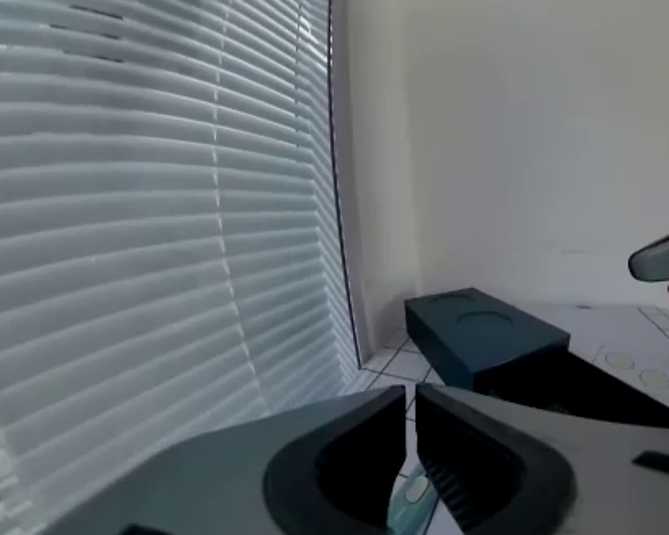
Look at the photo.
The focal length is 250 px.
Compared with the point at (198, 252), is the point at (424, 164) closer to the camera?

no

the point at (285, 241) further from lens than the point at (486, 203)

no

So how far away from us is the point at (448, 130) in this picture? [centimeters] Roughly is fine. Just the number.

48

